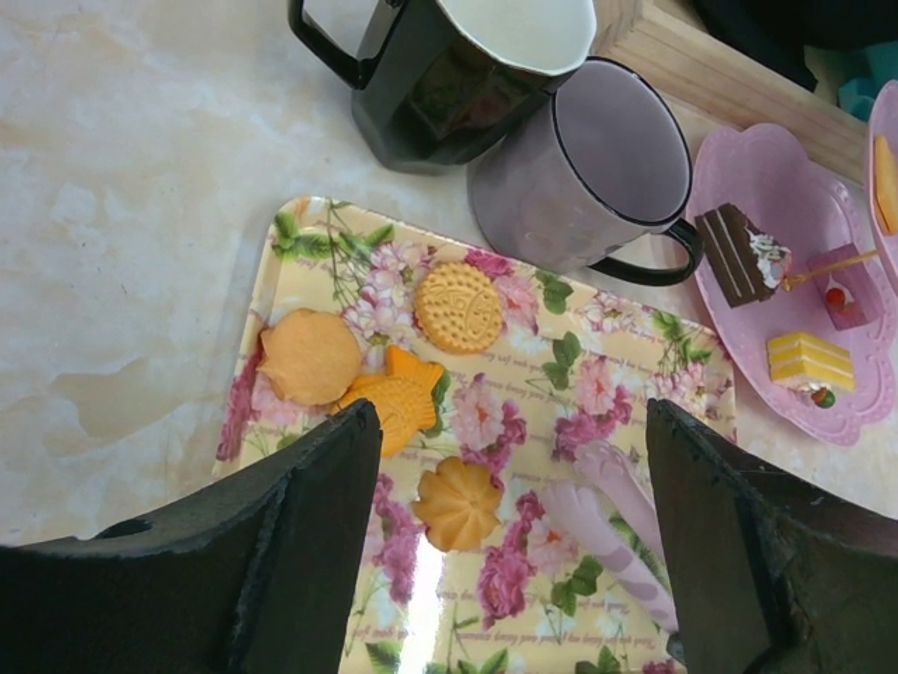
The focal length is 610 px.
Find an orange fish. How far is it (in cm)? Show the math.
Pixel: (396, 392)
Endpoints: (372, 375), (430, 428)
Size in pixels = √((430 − 372)² + (428 − 375)²) = 79 px
Actual size ≈ 3.5 cm
Distance = focal length × actual size / size in pixels = 610 × 3.5 / 79 = 27.0 cm
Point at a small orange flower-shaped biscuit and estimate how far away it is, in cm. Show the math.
Pixel: (459, 501)
Endpoints: (436, 471), (480, 539)
Size in pixels = √((480 − 436)² + (539 − 471)²) = 81 px
Actual size ≈ 3.7 cm
Distance = focal length × actual size / size in pixels = 610 × 3.7 / 81 = 27.9 cm
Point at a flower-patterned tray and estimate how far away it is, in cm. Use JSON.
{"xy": [517, 607], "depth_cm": 29.1}
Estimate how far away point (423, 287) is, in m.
0.297
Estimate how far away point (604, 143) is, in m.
0.331
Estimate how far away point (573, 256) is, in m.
0.319
